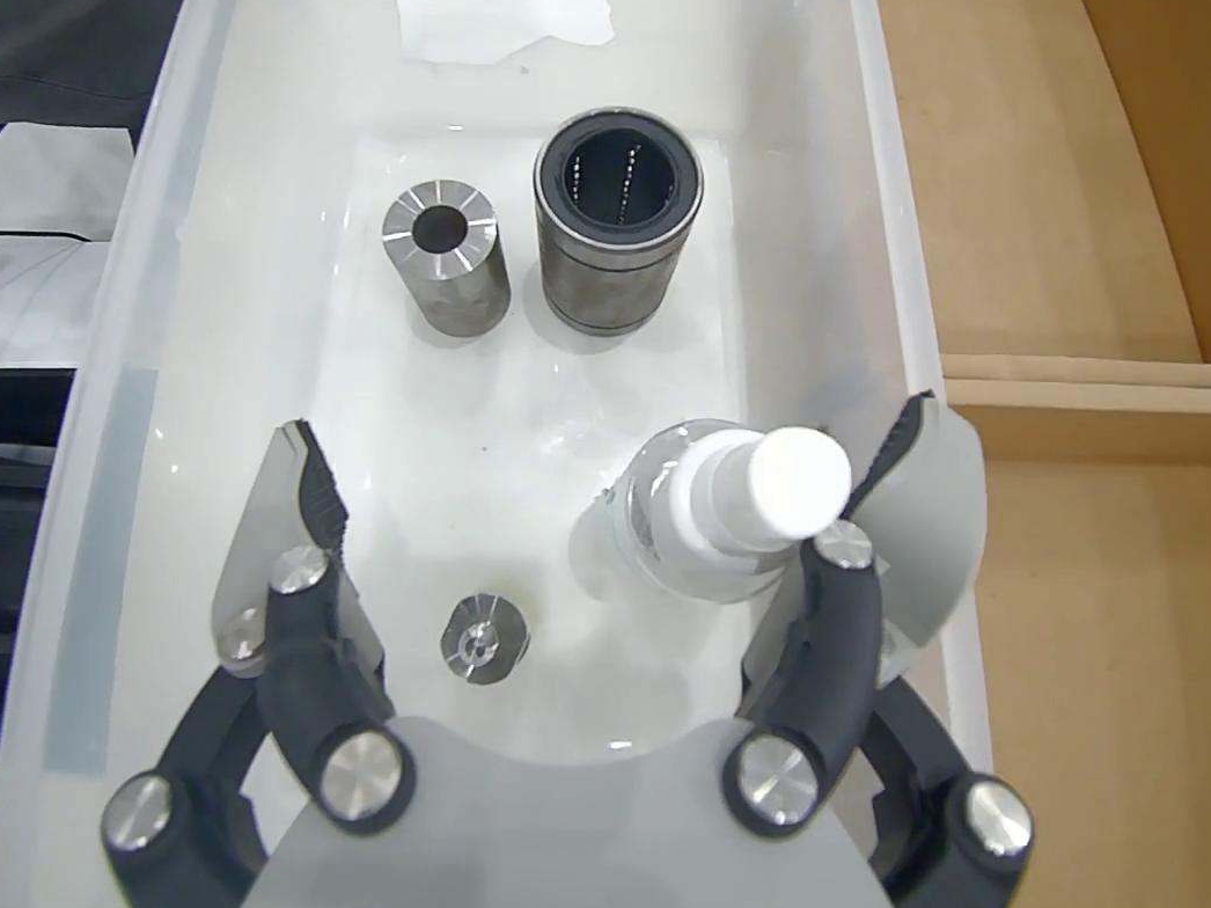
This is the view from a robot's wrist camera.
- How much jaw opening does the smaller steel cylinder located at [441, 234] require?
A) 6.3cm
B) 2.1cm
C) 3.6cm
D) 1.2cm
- C
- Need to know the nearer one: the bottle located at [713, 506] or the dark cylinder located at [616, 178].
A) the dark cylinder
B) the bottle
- B
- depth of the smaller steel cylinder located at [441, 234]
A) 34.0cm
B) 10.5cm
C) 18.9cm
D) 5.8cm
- C
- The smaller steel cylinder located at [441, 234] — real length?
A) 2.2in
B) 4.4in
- A
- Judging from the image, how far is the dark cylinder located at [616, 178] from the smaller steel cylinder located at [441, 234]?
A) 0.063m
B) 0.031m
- A
